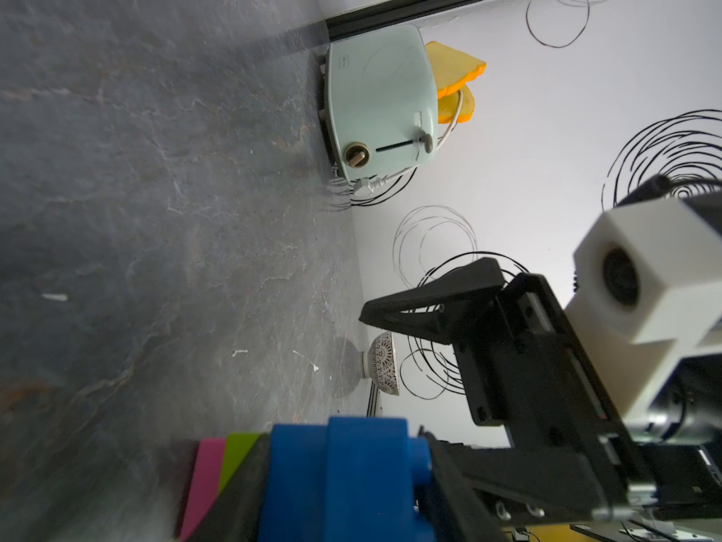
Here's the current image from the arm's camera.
How far does point [533, 385] lie from the point of view of this shot? No need to be exact.
Answer: 6 inches
From this vantage point, how far off is point [273, 125]? No need to be exact.
Answer: 10 inches
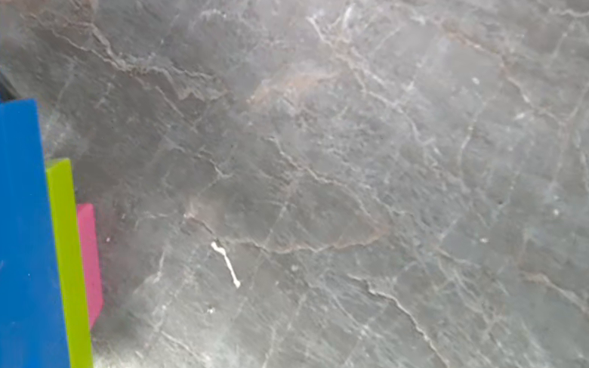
How far does point [576, 76] lie from the point of view of this shot? No need to be exact.
Answer: 7 inches
From this vantage point, how far off is point [587, 252]? No need to be exact.
Answer: 7 inches
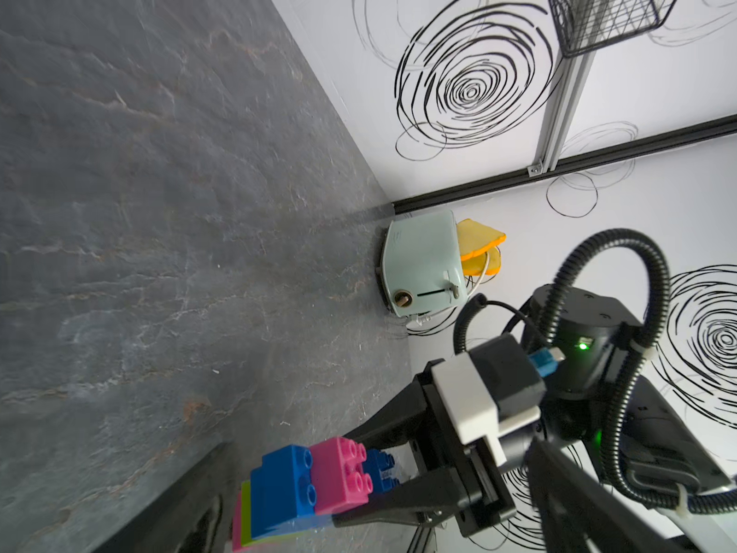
How far does point [86, 486] lie from the point of view of this shot? No need to be exact.
Answer: 6 inches
From this vantage point, how far off is point [223, 493]? No need to be exact.
Answer: 3 inches
